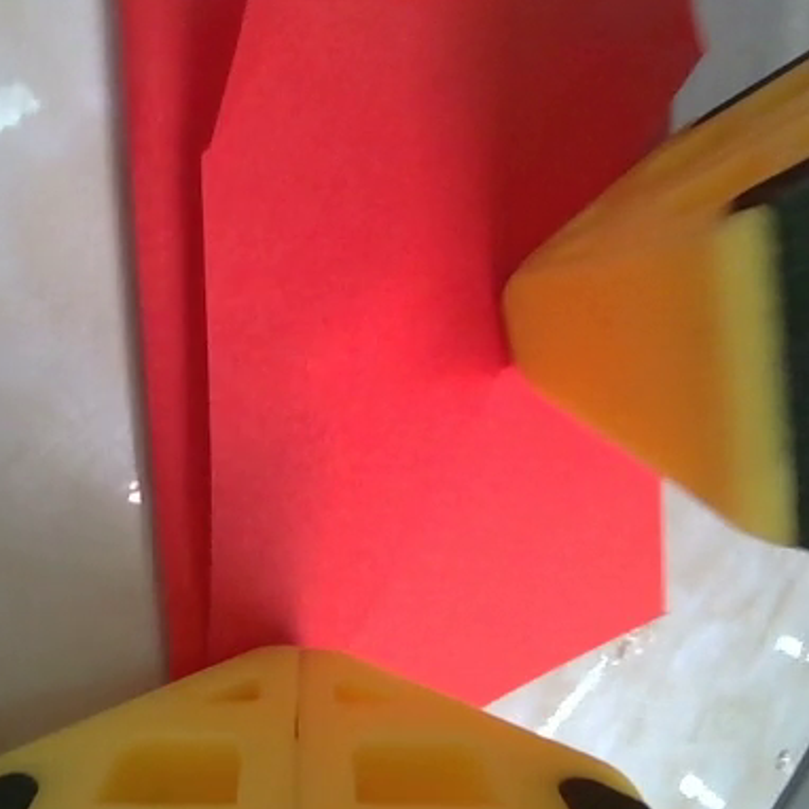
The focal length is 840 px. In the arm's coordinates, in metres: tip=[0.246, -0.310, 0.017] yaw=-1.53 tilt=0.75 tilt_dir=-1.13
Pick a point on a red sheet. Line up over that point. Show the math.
Red sheet: pixel (411, 62)
Spot straight below the gripper: (282, 680)
Offset right in the image: about 0.017 m
Offset up in the image: about 0.069 m
Image right, in the arm's axes = (cos(yaw), sin(yaw)) = (cos(-1.53), sin(-1.53)) = (0.041, -0.999)
Image up, in the arm's axes = (-sin(yaw), cos(yaw)) = (0.999, 0.041)
Move = offset right * image right + offset up * image up = 0.017 * (0.041, -0.999) + 0.069 * (0.999, 0.041) = (0.070, -0.014) m
New position = tip + move = (0.246, -0.310) + (0.070, -0.014) = (0.316, -0.324) m
Length of the move = sqrt(0.070^2 + (-0.014)^2) = 0.071 m
Lined up to begin with (within 0.02 m)? 0.071 >= 0.02, so no
